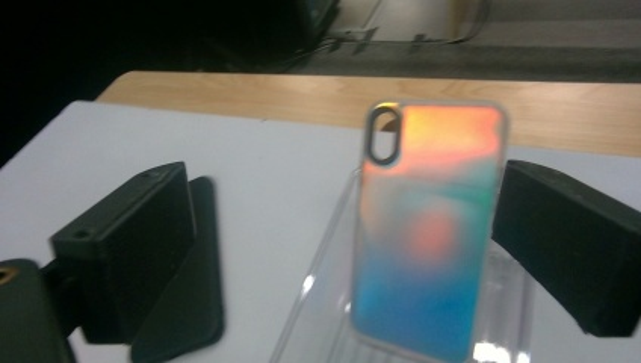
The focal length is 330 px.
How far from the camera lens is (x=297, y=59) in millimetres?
1635

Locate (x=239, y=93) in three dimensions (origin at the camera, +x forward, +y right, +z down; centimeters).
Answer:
(46.2, -11.2, -12.6)

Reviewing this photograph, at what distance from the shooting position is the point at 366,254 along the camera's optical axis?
7.52 inches

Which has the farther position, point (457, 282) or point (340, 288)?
point (340, 288)

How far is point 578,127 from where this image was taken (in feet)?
0.908

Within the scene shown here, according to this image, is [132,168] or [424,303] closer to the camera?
[424,303]

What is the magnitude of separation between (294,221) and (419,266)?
0.424 feet

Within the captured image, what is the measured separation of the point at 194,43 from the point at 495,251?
1529 mm

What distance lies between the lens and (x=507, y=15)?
136.6 cm

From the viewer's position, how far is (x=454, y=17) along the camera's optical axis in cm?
140.9

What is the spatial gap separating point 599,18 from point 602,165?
1403mm

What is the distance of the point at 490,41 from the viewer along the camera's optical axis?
131.7 cm

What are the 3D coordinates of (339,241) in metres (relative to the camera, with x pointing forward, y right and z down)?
(0.258, 0.016, 0.046)

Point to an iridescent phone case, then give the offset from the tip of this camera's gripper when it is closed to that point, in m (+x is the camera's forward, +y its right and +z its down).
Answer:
(431, 227), offset (0.060, 0.050, 0.016)

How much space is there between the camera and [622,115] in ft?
0.895

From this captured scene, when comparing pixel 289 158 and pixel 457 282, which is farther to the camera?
pixel 289 158

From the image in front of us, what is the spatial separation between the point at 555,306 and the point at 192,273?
256 millimetres

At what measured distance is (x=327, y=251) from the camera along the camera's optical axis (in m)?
0.255
